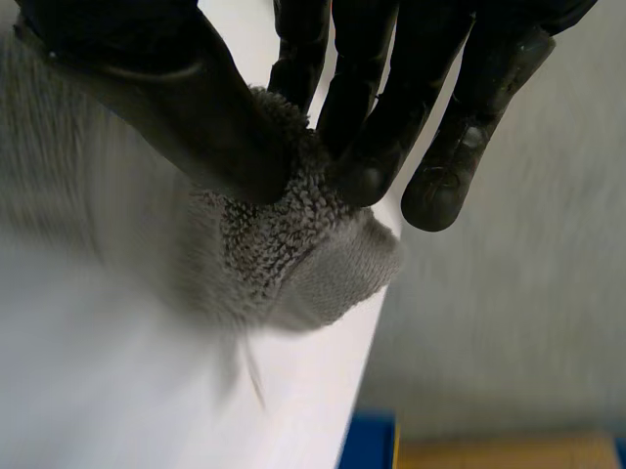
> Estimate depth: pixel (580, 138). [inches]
It's about 20.2 in away.
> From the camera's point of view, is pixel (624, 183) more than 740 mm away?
No.
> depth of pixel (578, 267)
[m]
It's roughly 0.604 m from the lens.
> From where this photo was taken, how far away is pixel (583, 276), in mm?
Depth: 610 mm.
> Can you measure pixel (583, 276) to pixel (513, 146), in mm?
Straight line: 252 mm.
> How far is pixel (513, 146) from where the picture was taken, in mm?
Estimated at 543 mm.
